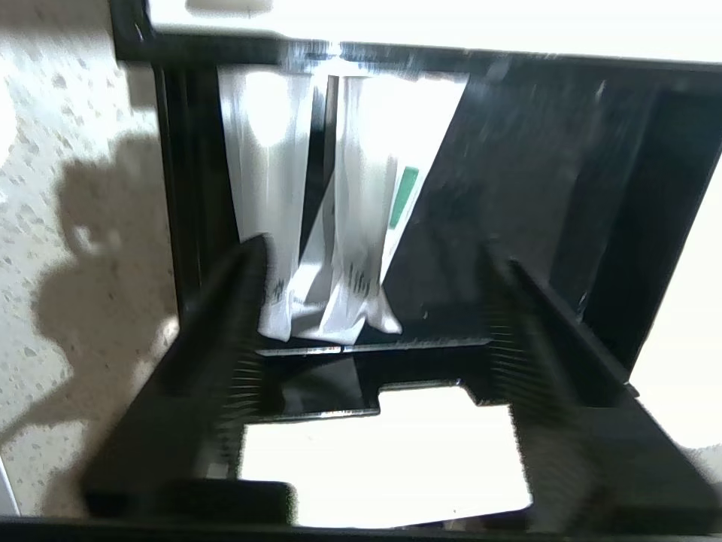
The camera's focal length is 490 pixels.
Operator: The point at <547, 148>: how much farther than the point at <114, 220>, in centimeters?
Robot: Roughly 3.2 centimetres
Operator: So how far away from us is the point at <420, 452> in this picture, in centimeters?
Robot: Roughly 29.7 centimetres
Operator: Depth difference? the point at <54, 339> vs. the point at <19, 175>. [centimeters]
Robot: Roughly 3.1 centimetres
Operator: what depth is the point at <10, 329> at
[centimeters]
Robot: Roughly 20.7 centimetres
Operator: Check whether the distance from the camera to the point at <479, 38> is below 7.1 centimetres.
Robot: No
